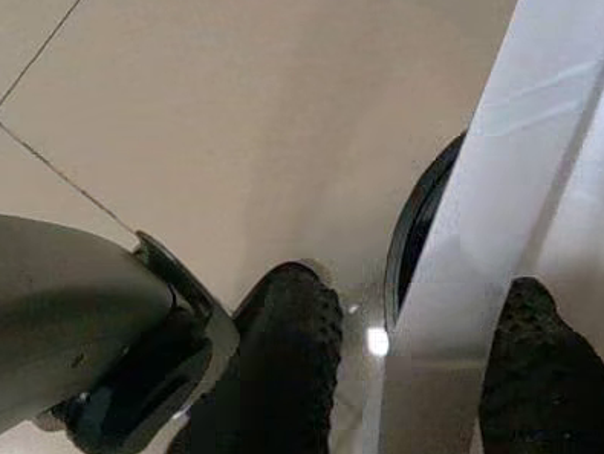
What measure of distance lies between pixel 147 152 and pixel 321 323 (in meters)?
0.579

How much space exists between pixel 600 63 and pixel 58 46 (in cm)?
67.8

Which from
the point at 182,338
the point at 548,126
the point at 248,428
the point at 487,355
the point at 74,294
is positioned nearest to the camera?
the point at 248,428

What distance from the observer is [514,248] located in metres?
0.095

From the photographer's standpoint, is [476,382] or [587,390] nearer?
[587,390]

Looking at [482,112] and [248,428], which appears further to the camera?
[482,112]

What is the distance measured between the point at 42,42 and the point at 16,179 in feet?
0.504

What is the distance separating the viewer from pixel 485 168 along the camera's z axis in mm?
111

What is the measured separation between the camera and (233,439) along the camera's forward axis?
64mm

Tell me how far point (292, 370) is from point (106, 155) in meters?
0.613

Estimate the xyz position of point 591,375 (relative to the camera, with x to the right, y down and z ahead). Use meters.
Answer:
(0.034, 0.017, 0.068)

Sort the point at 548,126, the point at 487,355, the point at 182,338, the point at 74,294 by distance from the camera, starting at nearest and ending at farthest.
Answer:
the point at 487,355
the point at 548,126
the point at 74,294
the point at 182,338

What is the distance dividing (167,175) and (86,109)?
0.392 feet

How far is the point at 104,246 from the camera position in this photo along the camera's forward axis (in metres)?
0.290

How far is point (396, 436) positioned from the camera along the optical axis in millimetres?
93

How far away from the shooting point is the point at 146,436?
292mm

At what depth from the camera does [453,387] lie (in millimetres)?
89

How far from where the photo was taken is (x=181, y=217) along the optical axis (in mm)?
617

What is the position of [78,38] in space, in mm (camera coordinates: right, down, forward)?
(-236, -200, 689)

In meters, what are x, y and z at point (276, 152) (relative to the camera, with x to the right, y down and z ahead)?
(-0.024, -0.073, 0.610)

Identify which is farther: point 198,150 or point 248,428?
point 198,150

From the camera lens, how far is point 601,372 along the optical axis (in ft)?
0.230

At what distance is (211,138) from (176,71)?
85mm
